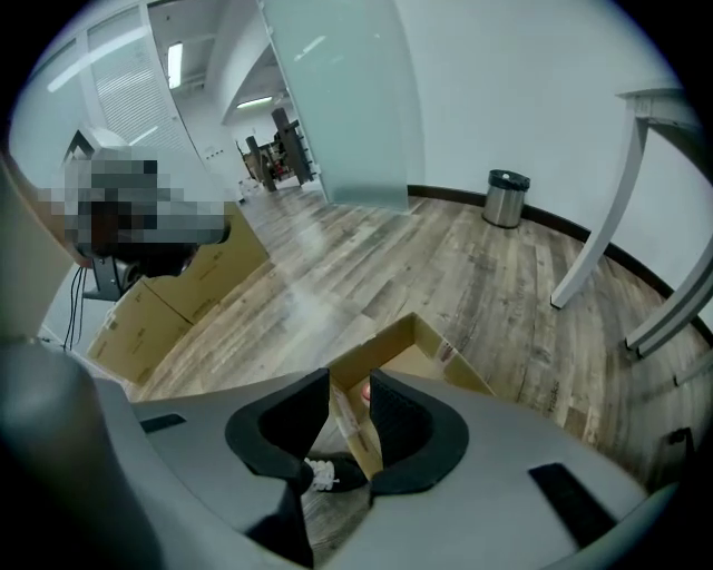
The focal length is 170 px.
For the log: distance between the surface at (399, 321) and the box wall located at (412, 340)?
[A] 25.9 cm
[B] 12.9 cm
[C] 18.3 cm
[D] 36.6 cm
[B]
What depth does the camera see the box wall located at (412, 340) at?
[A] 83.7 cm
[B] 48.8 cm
[B]
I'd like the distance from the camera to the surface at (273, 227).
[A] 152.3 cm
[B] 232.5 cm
[A]
